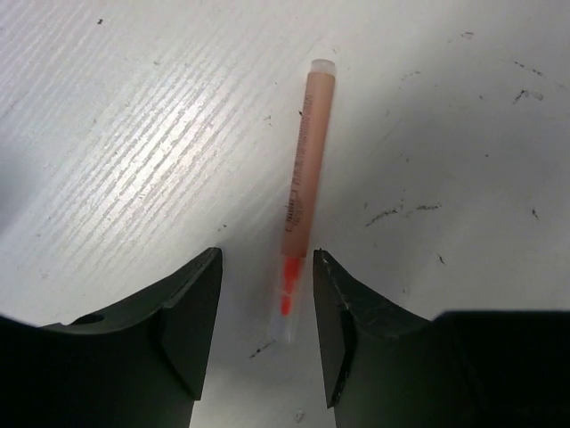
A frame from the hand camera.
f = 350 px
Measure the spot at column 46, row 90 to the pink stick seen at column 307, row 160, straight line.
10.8 centimetres

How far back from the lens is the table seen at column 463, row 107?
15.5 centimetres

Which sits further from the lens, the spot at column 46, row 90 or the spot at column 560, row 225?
the spot at column 560, row 225

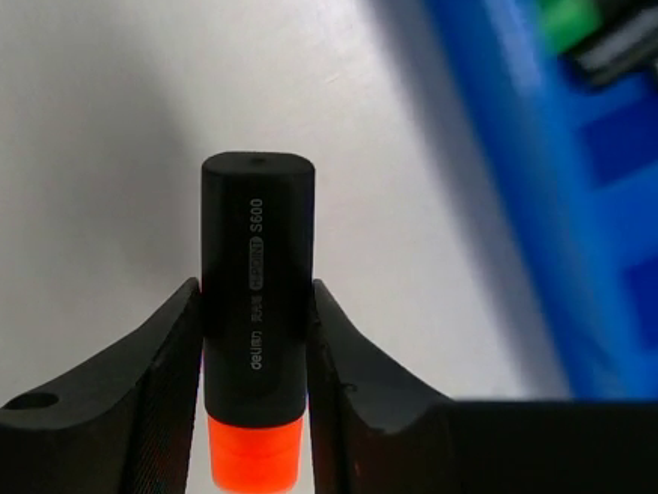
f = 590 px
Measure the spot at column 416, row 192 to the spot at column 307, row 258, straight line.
16.3 centimetres

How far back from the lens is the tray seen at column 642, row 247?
30.6 centimetres

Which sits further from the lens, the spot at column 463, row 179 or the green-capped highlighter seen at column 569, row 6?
the spot at column 463, row 179

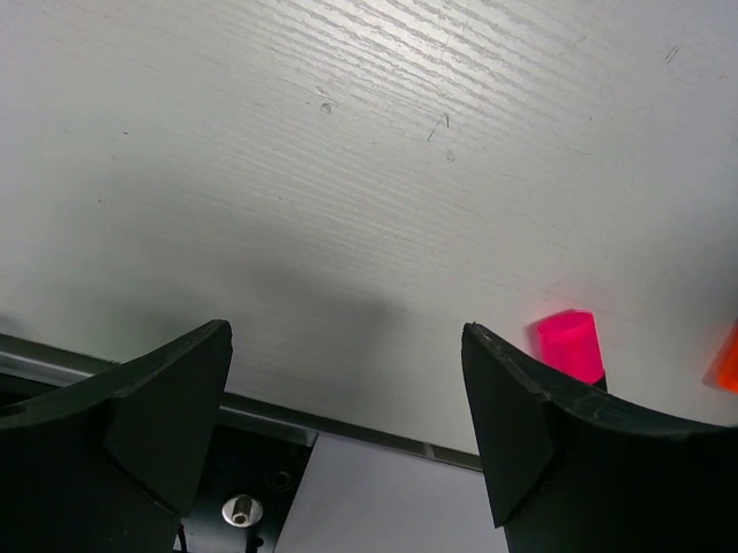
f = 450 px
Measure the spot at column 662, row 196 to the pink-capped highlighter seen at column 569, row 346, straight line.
8.0 centimetres

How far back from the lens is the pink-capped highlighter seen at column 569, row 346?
20.4 centimetres

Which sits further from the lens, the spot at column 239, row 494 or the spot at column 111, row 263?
the spot at column 239, row 494

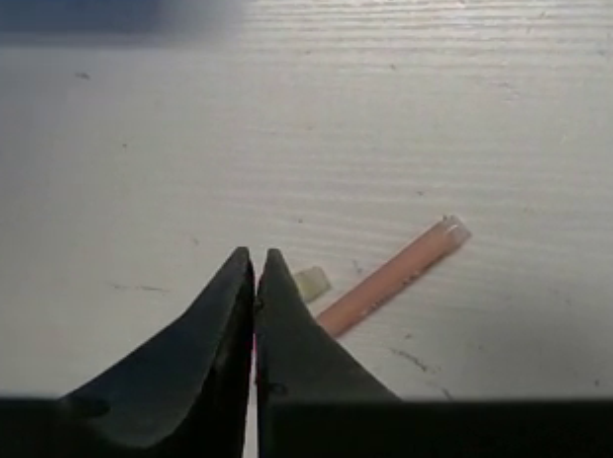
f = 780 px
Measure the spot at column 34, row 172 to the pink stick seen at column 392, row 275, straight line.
16.8 centimetres

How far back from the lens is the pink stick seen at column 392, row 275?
30.5 centimetres

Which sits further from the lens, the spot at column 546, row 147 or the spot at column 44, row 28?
the spot at column 44, row 28

